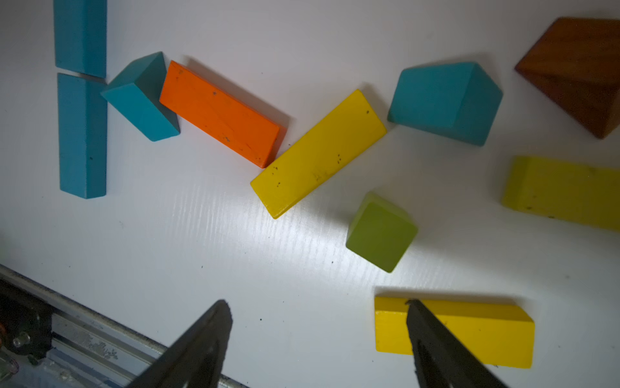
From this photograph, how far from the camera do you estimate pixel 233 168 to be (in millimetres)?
165

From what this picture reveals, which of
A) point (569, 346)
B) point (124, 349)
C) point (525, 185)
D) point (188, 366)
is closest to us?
point (188, 366)

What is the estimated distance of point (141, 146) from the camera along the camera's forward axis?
0.580 ft

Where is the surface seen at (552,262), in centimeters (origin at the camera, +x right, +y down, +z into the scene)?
(15.1, 4.3, 13.7)

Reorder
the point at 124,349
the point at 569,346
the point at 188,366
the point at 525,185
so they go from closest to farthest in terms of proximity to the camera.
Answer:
the point at 188,366 < the point at 525,185 < the point at 569,346 < the point at 124,349

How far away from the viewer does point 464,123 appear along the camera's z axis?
0.370ft

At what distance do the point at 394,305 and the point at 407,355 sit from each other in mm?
44

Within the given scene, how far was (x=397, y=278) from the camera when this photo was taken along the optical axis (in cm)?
15.7

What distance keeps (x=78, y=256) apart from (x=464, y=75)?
0.33 metres

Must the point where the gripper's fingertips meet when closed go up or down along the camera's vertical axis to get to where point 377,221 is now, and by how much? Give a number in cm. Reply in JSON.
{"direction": "up", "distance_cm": 3.4}

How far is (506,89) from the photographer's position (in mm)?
128

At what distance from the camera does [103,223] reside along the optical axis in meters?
0.19

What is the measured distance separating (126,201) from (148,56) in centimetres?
11.2

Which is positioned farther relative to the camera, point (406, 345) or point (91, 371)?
point (91, 371)

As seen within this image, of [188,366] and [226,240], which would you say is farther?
[226,240]

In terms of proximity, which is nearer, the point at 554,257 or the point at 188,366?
the point at 188,366

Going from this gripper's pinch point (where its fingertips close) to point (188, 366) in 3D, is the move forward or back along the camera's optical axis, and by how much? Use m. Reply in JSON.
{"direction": "back", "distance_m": 0.026}

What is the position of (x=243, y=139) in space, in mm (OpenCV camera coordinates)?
(-48, -32, 147)

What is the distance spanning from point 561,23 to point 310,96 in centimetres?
13.8

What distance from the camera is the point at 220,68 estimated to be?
0.15m

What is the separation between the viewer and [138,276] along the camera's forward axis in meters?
0.20

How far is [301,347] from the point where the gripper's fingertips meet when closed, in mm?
107

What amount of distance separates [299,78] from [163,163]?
126 mm

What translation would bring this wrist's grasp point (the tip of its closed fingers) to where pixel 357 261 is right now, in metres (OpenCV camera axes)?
(0.031, -0.002, 0.064)

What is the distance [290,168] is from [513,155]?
0.448 ft

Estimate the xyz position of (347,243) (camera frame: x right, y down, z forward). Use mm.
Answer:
(20, 30, 130)

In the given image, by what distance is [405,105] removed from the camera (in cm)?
12.7
